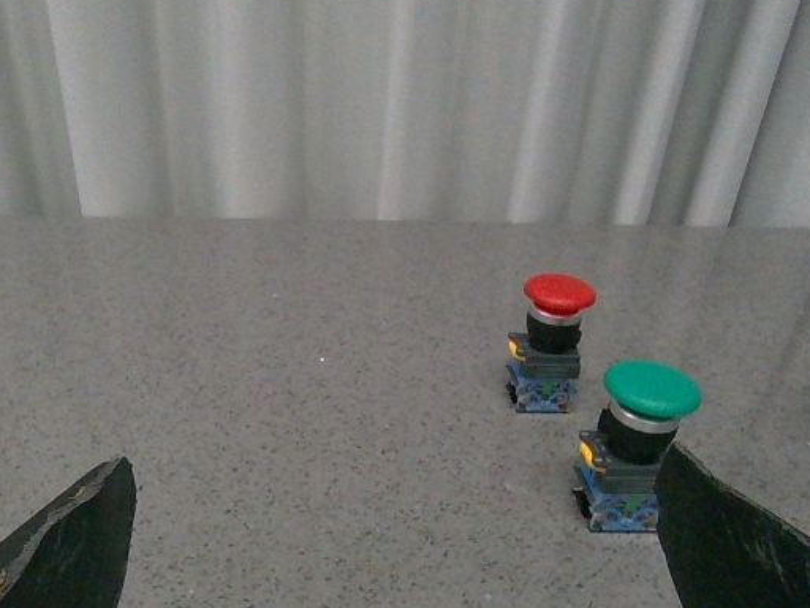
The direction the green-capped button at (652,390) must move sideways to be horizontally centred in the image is left.
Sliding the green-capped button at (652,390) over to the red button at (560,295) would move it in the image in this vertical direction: up.
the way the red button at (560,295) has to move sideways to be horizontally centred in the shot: left.
